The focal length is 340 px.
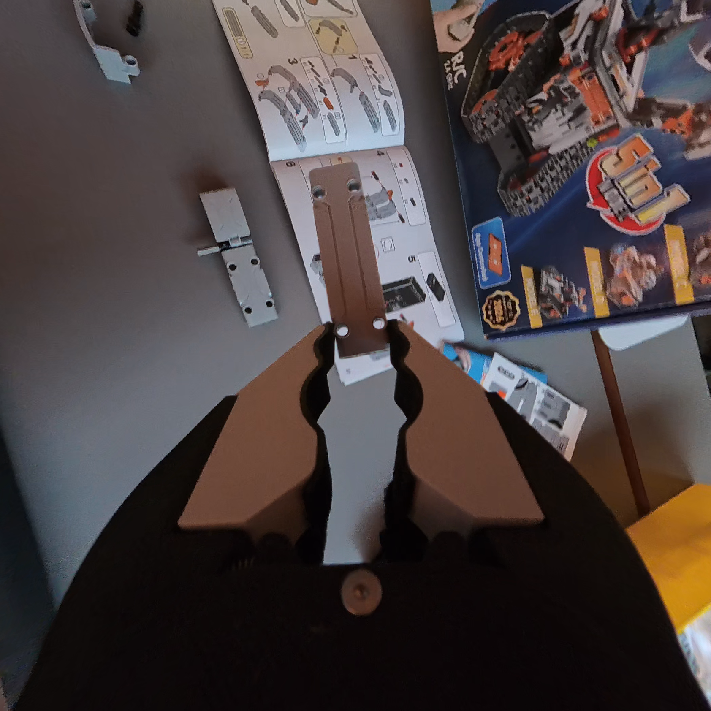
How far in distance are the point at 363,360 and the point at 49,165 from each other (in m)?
0.249

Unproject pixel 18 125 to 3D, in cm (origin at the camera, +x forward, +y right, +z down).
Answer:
(22.6, -21.5, -14.7)

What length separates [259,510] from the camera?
0.066 metres

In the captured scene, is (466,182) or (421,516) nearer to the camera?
(421,516)

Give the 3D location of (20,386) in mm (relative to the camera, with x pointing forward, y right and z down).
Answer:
(218, -206, 19)

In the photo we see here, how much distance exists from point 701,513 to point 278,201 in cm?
52.0

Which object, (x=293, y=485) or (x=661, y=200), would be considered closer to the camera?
(x=293, y=485)

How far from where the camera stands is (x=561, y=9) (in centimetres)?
22.9

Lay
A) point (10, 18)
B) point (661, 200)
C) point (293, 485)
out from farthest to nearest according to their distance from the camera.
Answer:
point (10, 18)
point (661, 200)
point (293, 485)

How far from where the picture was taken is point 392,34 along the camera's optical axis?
12.26 inches

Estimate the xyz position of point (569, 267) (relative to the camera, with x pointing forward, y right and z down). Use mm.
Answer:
(239, 155, -64)

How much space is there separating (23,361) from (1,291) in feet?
0.147

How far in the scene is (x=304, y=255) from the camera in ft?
0.889

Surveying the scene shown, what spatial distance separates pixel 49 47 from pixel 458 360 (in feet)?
1.212

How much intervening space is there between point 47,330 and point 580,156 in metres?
0.371

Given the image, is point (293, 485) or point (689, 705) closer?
point (689, 705)

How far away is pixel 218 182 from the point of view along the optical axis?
0.259 m

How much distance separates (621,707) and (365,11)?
1.442ft

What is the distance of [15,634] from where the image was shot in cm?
20.0

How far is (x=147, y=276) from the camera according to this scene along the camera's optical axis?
0.794 feet

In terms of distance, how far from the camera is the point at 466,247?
1.054 ft

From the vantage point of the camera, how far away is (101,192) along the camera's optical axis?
237 millimetres

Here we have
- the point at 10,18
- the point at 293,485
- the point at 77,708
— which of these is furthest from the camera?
the point at 10,18
